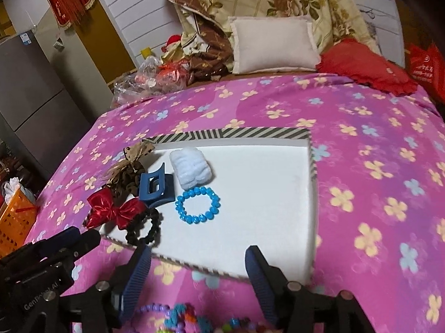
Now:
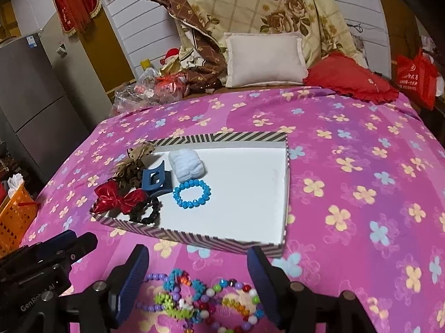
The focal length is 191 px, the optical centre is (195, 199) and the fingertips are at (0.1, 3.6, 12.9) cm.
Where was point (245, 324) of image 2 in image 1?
out of view
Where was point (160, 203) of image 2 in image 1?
[160, 215]
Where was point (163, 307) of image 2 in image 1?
out of view
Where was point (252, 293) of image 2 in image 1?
out of view
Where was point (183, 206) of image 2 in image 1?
[187, 220]
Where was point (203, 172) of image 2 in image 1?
[210, 176]
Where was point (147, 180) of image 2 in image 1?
[145, 188]
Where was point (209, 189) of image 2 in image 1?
[218, 199]
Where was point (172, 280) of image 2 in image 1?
[175, 318]
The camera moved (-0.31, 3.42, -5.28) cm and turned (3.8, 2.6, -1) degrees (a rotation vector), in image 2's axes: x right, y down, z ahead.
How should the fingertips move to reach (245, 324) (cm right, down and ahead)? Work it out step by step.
Same point in image 1: out of view, so can't triangulate
Estimated depth ≈ 15.3 cm
Right of the camera ≈ 4.9 cm
Down from the camera ≈ 12.3 cm
From the fingertips = (right, down, depth) - fingertips = (4.9, 12.3, 15.3) - (0.1, 3.6, 12.9) = (4.8, 8.7, 2.4) cm
Between the fingers? no
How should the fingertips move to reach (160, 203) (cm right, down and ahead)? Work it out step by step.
Same point in image 1: (160, 215)
Lens distortion: small
Without the rotation = (160, 215) rotated by (-3.8, -2.6, 1) degrees = (150, 227)
Parallax in y = 227 - 203 = 24 px
Pixels from centre = 227 - 199 = 28 px
Depth = (focal length · move down - pixels from centre · move ahead) / parallax = (191 · 3.42 - 28 · (-5.28)) / 24 = (653.22 - (-147.84)) / 24 = 801.06 / 24 = 33.4 cm
Right of the camera ≈ -6.4 cm
Down from the camera ≈ 0.7 cm
From the fingertips = (right, down, depth) - fingertips = (-6.4, 0.7, 33.4) - (0.1, 3.6, 12.9) = (-6.5, -2.9, 20.5) cm
Between the fingers? no
